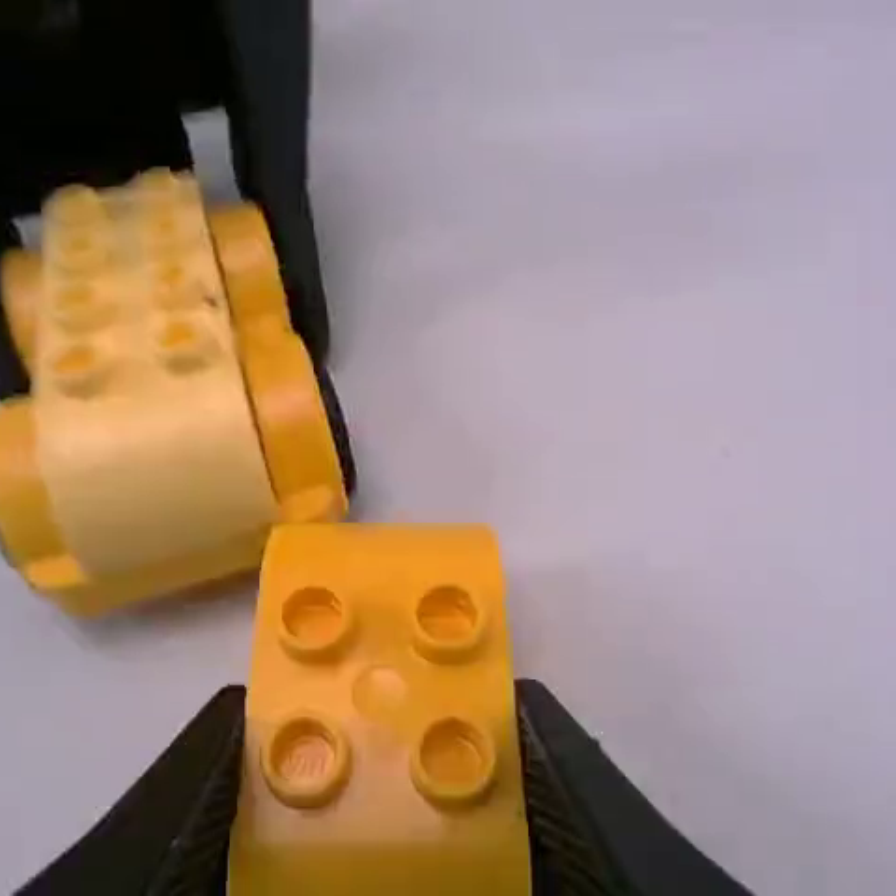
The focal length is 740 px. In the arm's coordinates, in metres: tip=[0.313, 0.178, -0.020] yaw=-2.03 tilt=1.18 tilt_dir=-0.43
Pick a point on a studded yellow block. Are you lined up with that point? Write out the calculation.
Studded yellow block: pixel (381, 760)
Where the gripper would land if lowered vertically: (386, 724)
Gap right in the image ≈ 0.000 m
Gap up in the image ≈ -0.007 m
Image right, in the arm's axes = (cos(yaw), sin(yaw)) = (cos(-2.03), sin(-2.03)) = (-0.443, -0.896)
Image up, in the arm's axes = (-sin(yaw), cos(yaw)) = (0.896, -0.443)
Move = gap right × image right + gap up × image up = 0.000 × (-0.443, -0.896) + (-0.007) × (0.896, -0.443) = (-0.006, 0.003) m
Target = tip + move = (0.313, 0.178) + (-0.006, 0.003) = (0.307, 0.181) m
Length of the move = √((-0.006)² + 0.003²) = 0.007 m
Lined up (within 0.02 m)? 0.007 < 0.02, so yes
